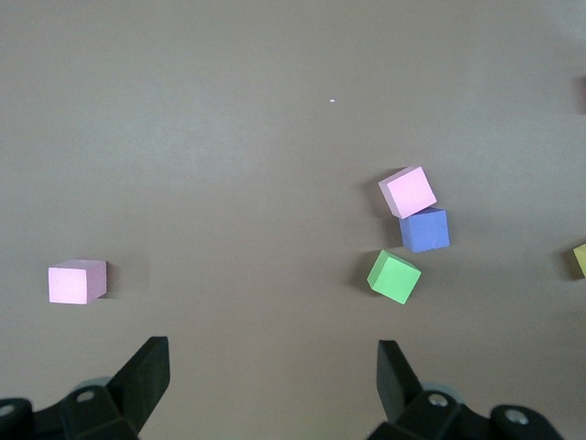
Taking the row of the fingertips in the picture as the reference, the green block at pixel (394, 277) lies above it.
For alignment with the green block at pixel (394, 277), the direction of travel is right.
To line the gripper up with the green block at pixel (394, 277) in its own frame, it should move 16.7 cm right and 5.9 cm down.
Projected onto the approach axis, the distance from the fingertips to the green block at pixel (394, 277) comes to 40.2 cm.
